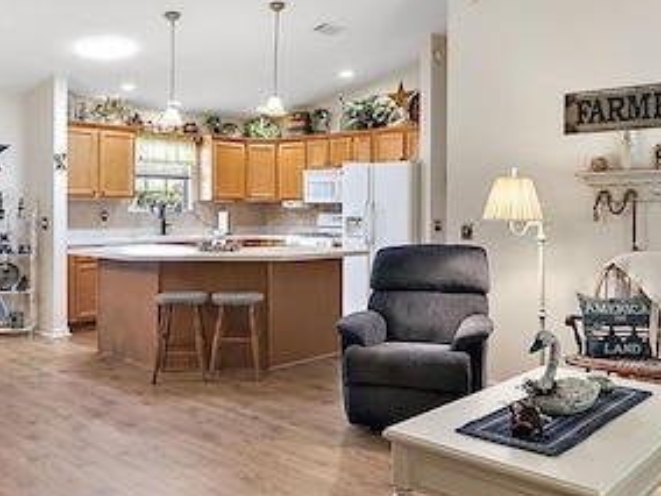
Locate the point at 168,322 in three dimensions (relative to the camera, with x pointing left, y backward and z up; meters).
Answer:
(1.18, -4.98, -0.53)

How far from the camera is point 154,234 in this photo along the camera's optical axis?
813 centimetres

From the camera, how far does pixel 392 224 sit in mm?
6157

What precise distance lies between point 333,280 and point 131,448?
2.60 m

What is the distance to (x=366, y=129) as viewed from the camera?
7234 millimetres

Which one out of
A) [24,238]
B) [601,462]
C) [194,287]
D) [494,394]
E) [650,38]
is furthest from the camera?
[24,238]

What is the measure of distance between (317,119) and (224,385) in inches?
163

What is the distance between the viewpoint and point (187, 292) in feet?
16.8

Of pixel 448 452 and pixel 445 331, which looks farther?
pixel 445 331

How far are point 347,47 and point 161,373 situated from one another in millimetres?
3421

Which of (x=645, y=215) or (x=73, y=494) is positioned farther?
(x=645, y=215)

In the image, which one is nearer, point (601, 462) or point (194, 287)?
point (601, 462)

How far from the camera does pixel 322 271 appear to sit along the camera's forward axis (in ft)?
18.7

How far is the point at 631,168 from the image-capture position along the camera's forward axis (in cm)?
396

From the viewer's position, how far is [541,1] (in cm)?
428

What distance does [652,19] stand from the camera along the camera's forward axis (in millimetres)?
3911

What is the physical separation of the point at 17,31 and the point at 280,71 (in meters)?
2.58

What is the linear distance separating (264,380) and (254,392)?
1.01ft

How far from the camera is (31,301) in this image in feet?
22.3

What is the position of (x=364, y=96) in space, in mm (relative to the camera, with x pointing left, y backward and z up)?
(-398, -7750, 1792)

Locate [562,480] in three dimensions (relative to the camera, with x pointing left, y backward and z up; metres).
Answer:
(-0.63, -1.89, -0.63)

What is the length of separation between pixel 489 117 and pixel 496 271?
105cm

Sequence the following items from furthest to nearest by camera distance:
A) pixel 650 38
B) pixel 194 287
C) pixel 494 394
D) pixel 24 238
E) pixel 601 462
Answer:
pixel 24 238 → pixel 194 287 → pixel 650 38 → pixel 494 394 → pixel 601 462
